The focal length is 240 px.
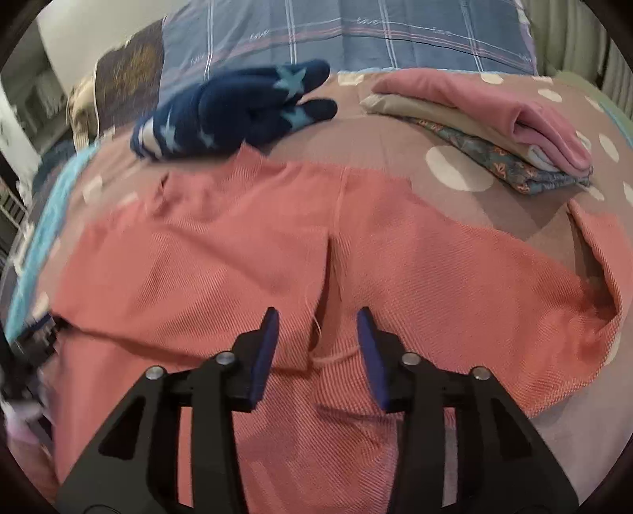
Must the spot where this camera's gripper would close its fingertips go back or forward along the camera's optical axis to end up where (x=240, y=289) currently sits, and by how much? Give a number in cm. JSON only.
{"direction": "forward", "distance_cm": 3.1}

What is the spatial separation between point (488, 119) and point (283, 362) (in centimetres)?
20.7

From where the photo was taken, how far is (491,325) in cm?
11.2

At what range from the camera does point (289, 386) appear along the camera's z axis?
0.122 metres

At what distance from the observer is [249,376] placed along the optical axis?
0.236 ft

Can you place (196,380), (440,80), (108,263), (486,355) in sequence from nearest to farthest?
1. (196,380)
2. (486,355)
3. (440,80)
4. (108,263)

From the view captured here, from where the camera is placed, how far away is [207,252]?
182 mm

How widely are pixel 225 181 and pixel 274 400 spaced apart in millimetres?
188

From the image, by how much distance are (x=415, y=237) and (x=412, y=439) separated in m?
0.108

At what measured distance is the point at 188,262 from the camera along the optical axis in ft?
0.592

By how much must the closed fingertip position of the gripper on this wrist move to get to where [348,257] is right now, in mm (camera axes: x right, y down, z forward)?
(19, -33, 23)

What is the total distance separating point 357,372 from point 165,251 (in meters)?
0.185

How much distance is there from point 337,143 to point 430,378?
8.73 inches

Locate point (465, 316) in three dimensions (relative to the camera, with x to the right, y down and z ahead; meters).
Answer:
(0.083, 0.036, 0.114)

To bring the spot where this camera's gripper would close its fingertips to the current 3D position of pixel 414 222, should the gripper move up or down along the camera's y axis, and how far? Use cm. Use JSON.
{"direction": "up", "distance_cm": 5.5}

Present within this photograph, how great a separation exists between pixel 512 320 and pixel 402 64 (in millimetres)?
750

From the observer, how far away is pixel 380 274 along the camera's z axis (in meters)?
0.123

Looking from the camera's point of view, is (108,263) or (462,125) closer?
(462,125)

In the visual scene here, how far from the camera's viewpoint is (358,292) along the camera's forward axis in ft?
0.416

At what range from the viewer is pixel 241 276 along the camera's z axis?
0.165 metres

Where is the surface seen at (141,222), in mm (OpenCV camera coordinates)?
(-199, -34, 223)

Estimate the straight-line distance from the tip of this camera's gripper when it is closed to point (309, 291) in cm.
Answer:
2.5

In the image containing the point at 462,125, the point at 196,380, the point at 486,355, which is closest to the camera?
the point at 196,380

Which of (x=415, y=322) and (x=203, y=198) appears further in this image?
(x=203, y=198)

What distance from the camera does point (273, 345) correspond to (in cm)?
10.2

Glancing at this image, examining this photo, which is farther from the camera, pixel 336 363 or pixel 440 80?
pixel 440 80

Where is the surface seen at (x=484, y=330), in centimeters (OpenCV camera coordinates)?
(9.6, 4.5, 11.1)
